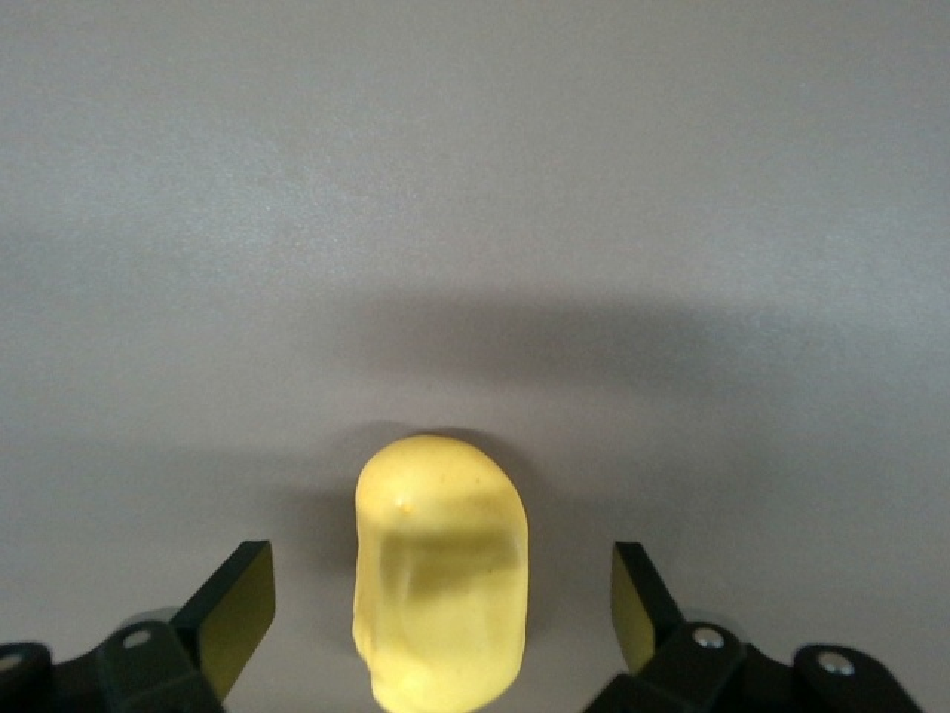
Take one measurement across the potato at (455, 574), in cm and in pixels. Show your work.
True span ≈ 4.9 cm
Opposite edges: (355, 574), (529, 574)
Apparent span = 529 - 355 = 174 px
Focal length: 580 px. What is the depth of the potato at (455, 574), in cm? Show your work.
Distance = focal length × true span / apparent span = 580 × 4.9 / 174 = 16.3 cm
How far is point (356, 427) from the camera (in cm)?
19.2
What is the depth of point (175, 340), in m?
0.19
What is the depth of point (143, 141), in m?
0.18
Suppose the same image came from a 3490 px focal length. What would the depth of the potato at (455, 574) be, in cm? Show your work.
Distance = focal length × true span / apparent span = 3490 × 4.9 / 174 = 98.3 cm
